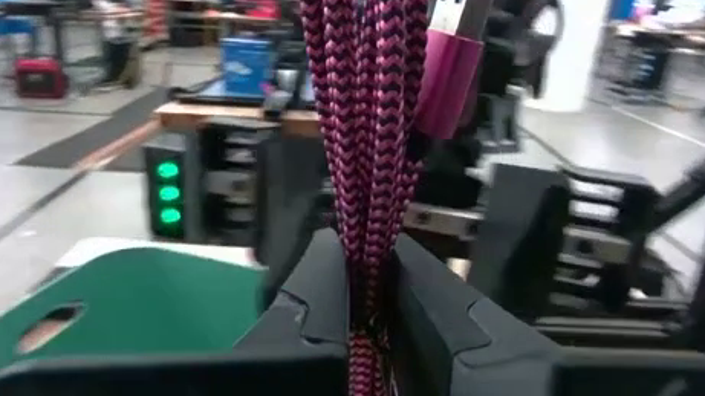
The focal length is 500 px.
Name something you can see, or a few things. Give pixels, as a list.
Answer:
- dark red cable (363, 94)

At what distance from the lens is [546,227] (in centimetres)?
20.2

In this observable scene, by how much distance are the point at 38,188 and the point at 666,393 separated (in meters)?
3.54

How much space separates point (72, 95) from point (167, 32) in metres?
1.18

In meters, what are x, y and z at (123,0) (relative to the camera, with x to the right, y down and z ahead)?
(-2.345, -2.014, 4.852)

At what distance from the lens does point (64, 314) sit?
16.06 inches

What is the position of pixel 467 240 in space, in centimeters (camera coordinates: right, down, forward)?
(4.8, 1.8, 21.1)

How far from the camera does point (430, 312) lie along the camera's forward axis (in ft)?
0.23

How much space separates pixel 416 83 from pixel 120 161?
3777mm

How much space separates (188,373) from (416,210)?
7.48 inches

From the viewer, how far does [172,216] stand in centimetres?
228.8

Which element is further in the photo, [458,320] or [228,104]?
[228,104]

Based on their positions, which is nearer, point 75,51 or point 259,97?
point 259,97

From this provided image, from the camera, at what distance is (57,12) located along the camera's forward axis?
4783 millimetres

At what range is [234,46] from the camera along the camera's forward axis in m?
1.79

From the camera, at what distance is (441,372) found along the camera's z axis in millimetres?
62

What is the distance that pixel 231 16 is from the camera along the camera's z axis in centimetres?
488.4

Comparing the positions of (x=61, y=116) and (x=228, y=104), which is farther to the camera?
(x=61, y=116)
